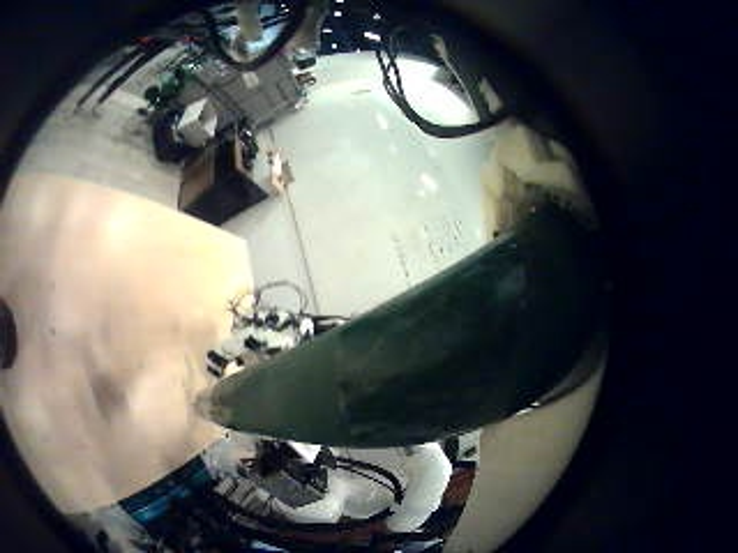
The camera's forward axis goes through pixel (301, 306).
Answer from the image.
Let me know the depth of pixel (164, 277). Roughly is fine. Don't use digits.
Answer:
Sixteen inches
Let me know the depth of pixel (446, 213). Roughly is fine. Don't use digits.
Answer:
Thirty-two inches
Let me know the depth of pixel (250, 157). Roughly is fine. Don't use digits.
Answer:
Forty-two inches
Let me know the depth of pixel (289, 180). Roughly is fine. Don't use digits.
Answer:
Forty-eight inches
